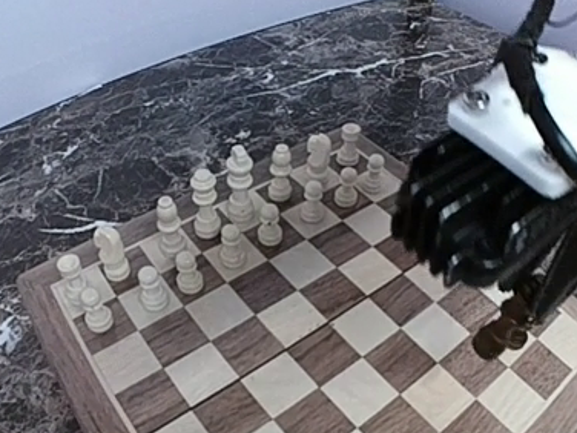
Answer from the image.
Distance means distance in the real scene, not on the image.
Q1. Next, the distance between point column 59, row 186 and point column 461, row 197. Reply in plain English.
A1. The distance from point column 59, row 186 to point column 461, row 197 is 37.5 cm.

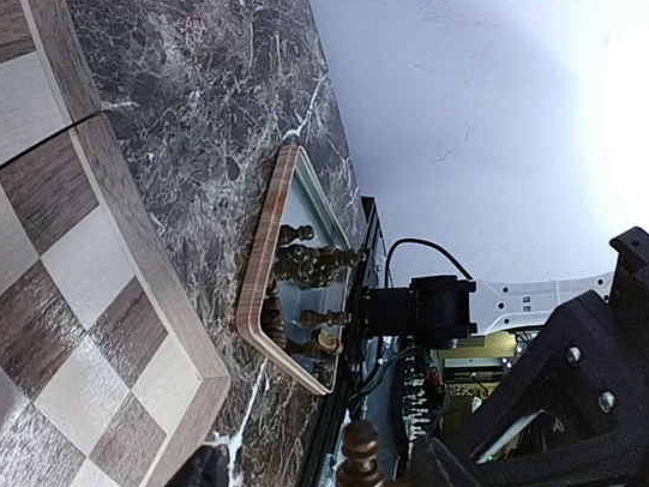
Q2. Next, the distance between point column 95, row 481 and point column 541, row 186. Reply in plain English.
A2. The distance from point column 95, row 481 to point column 541, row 186 is 67.2 cm.

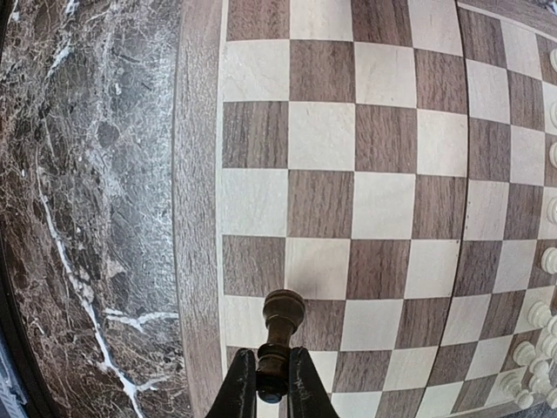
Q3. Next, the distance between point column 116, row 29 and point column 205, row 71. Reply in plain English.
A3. The distance from point column 116, row 29 to point column 205, row 71 is 9.0 cm.

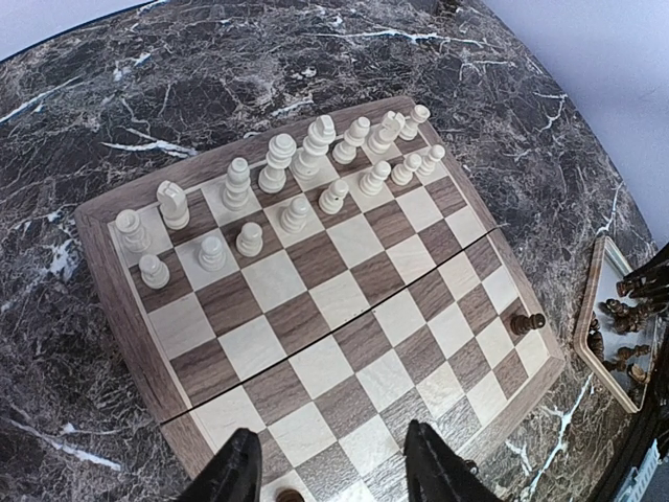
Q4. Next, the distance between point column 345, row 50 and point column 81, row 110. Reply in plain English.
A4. The distance from point column 345, row 50 to point column 81, row 110 is 26.3 cm.

